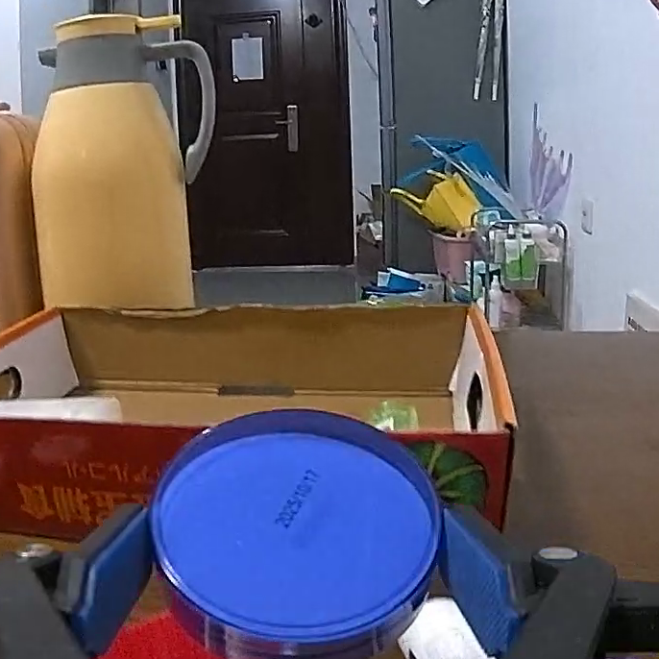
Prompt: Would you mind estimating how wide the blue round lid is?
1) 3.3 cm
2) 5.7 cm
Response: 2)

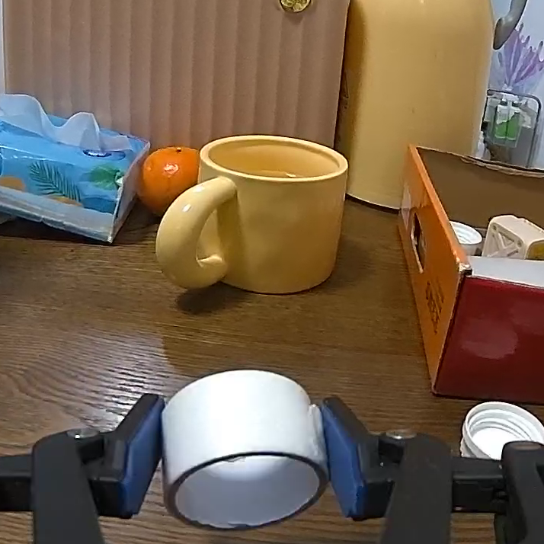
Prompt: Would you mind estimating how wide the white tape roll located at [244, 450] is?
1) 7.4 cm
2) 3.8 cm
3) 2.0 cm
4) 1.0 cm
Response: 2)

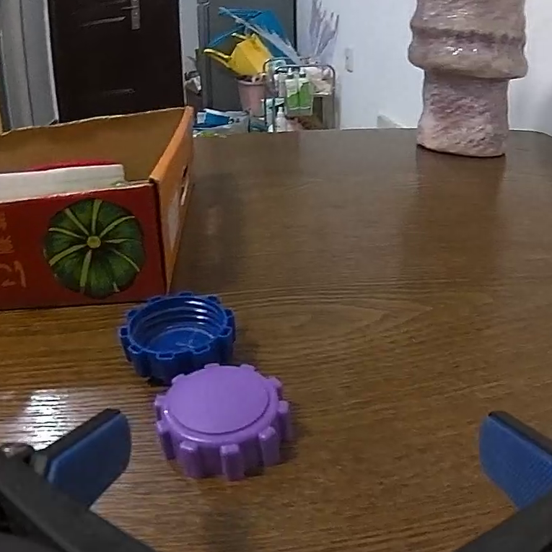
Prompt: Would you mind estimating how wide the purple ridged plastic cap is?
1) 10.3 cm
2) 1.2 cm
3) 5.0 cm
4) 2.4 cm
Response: 3)

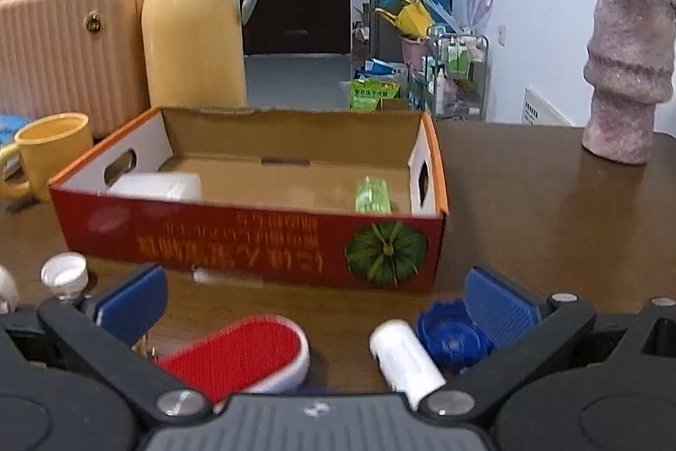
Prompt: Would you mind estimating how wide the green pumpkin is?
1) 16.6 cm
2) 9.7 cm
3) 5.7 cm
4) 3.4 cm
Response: 3)

